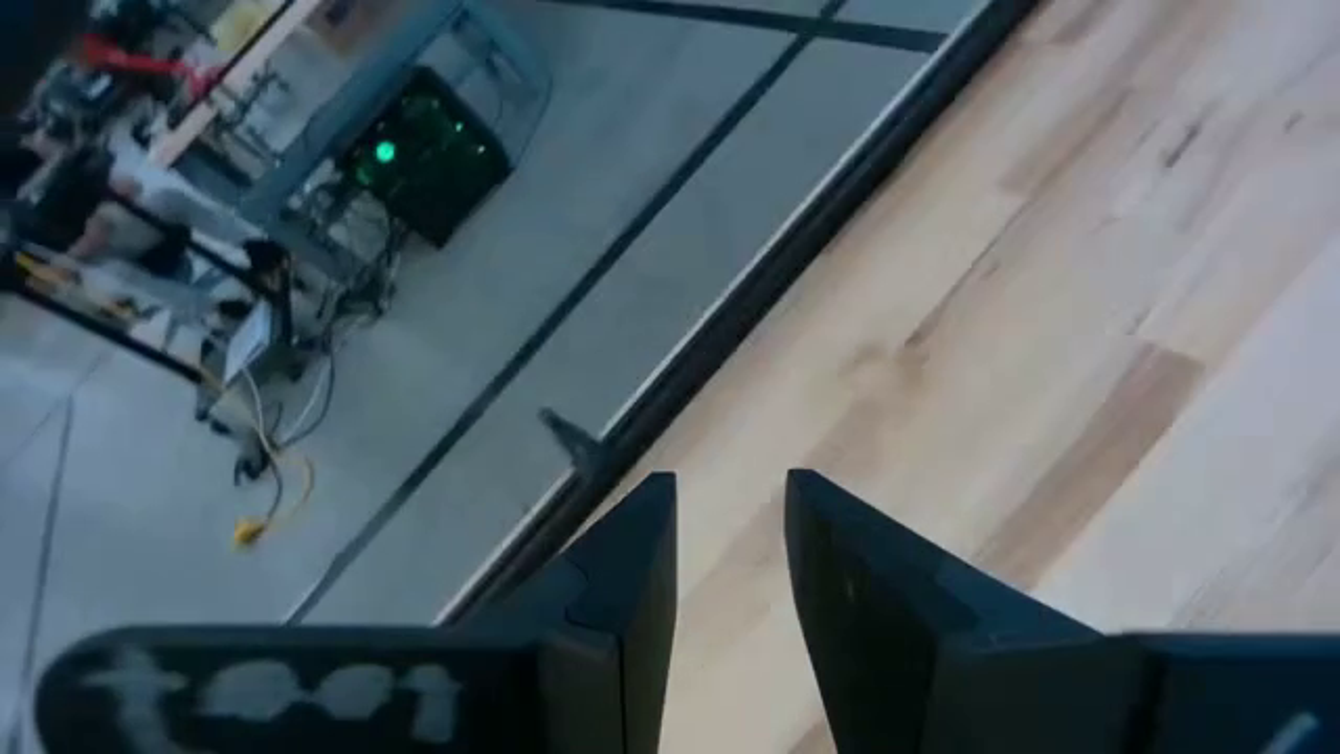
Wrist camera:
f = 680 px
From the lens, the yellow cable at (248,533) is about 247 cm away.
